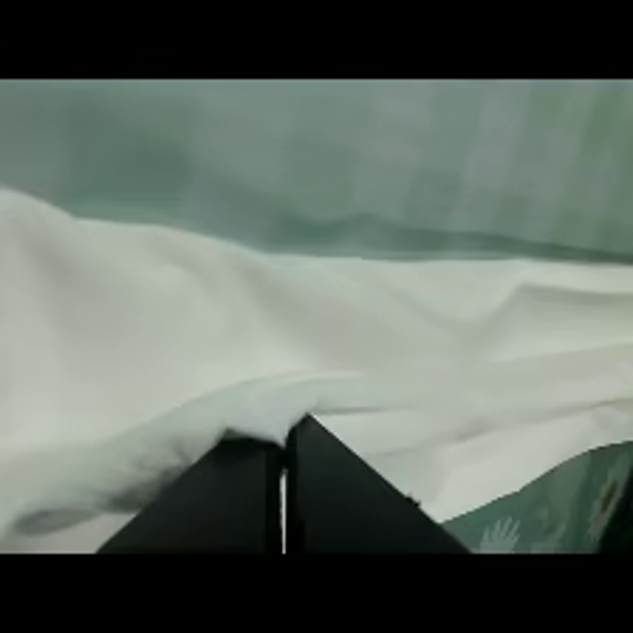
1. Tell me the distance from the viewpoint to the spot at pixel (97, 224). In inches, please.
7.5 in
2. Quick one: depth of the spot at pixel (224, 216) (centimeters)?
22.4 cm
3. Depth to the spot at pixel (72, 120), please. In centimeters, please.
17.8 cm
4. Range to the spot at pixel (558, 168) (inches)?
15.0 in
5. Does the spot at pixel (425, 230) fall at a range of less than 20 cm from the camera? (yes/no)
no
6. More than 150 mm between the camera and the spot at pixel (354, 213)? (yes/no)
yes
